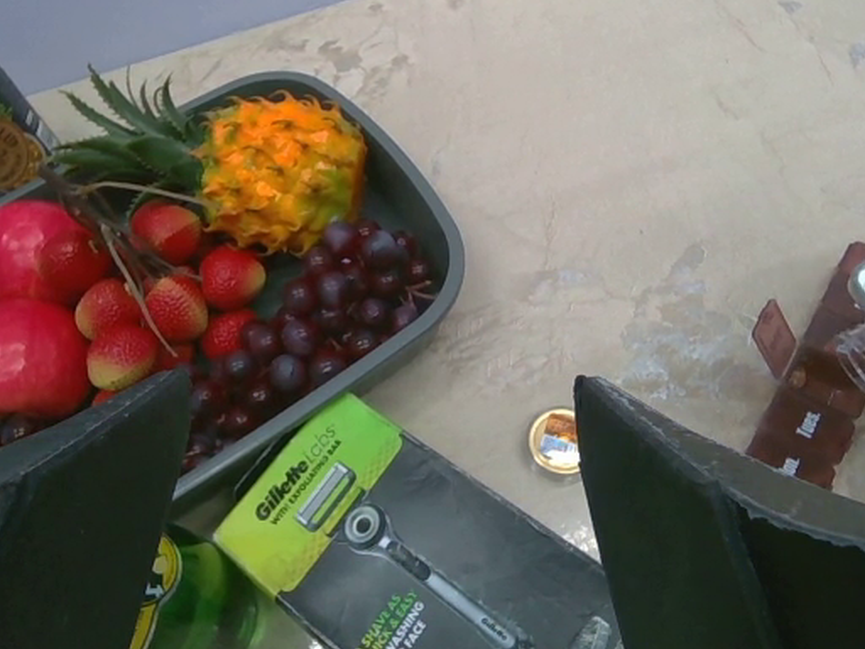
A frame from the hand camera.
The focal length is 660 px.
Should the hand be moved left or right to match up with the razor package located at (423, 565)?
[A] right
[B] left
[A]
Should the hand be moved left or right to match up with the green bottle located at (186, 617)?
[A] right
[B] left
[B]
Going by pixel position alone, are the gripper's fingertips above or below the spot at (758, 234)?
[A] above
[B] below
[B]
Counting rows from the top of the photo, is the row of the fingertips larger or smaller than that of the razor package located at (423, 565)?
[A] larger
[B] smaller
[B]
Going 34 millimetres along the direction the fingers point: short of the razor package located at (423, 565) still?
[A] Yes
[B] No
[B]
